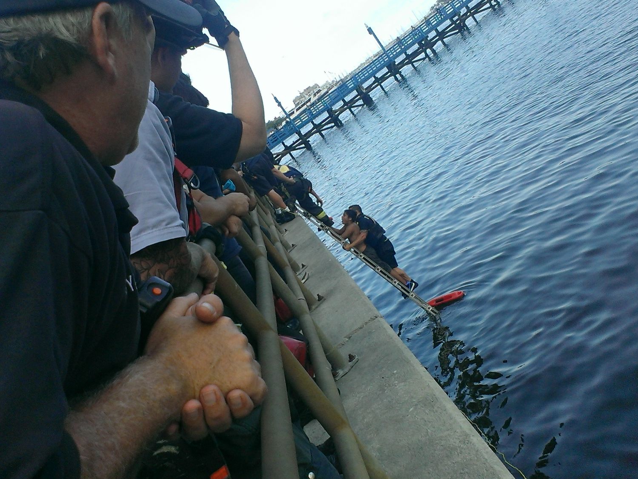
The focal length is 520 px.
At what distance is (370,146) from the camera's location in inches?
1246

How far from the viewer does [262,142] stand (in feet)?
9.44

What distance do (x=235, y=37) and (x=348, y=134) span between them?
4415cm

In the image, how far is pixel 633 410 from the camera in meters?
4.78

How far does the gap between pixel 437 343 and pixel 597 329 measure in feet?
9.02

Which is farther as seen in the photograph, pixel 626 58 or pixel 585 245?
pixel 626 58

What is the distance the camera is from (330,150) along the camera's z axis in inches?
1701

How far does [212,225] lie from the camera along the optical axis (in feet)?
9.24

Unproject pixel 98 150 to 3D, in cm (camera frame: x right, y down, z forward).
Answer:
(-53, -21, 124)

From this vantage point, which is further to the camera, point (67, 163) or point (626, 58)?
point (626, 58)

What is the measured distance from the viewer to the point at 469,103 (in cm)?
2385

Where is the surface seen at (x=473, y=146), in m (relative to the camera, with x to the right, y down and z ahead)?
(4.98, -2.99, 17.10)

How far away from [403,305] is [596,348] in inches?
199

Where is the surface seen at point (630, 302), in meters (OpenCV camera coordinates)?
(3.50, 0.71, 6.04)

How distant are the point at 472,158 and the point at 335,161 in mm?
19501

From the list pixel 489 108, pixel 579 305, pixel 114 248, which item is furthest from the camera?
pixel 489 108

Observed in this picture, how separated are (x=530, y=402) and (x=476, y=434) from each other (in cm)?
332

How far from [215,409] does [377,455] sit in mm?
2041

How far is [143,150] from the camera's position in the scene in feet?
6.68

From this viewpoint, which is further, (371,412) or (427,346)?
(427,346)

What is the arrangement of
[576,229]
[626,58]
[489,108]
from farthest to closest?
[489,108], [626,58], [576,229]

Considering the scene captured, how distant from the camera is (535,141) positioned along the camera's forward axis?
13.5 meters

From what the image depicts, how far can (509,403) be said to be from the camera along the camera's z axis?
5.88 metres
